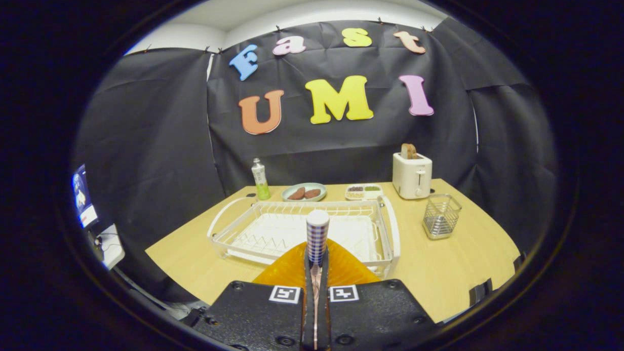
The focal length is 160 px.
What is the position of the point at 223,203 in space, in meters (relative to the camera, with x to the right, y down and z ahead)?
(-0.443, 0.158, 0.720)

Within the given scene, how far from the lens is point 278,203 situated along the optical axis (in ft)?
1.694

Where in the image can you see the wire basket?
[441, 216]

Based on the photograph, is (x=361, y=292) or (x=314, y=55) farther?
(x=314, y=55)

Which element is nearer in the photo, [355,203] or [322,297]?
[322,297]

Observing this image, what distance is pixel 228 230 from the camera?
353 mm

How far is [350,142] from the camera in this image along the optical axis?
2.778 ft

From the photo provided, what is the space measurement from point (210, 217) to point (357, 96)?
0.989m

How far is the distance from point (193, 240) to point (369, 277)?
0.566m

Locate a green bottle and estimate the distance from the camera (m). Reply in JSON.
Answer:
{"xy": [260, 179], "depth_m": 0.714}

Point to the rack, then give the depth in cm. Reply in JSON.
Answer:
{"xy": [271, 229], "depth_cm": 44.8}

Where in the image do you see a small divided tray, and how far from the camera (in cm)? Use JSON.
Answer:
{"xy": [364, 192], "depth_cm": 68.7}

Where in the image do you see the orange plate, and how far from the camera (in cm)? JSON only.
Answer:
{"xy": [291, 269], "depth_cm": 9.3}

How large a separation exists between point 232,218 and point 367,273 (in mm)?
576

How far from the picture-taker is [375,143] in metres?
0.817

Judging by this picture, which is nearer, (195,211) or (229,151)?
(195,211)

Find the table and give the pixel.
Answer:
[458, 264]

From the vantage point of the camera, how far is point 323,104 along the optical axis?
824 millimetres

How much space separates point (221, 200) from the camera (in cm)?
103.8

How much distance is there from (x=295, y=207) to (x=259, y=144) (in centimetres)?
57.4

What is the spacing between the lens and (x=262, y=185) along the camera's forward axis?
28.49 inches

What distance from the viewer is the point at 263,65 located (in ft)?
2.658

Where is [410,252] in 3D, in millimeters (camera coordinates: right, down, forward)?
(218, 198, 273)
